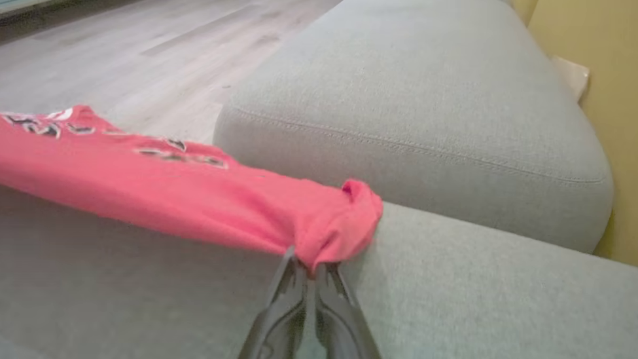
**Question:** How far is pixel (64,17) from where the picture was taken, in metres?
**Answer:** 2.085 metres

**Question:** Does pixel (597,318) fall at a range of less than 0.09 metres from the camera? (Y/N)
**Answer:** N

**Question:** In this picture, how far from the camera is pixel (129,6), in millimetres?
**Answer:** 2325 millimetres

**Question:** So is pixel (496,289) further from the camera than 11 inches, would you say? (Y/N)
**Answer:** N

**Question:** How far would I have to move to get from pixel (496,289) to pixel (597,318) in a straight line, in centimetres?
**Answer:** 6.2 centimetres

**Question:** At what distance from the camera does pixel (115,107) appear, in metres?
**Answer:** 1.166 metres

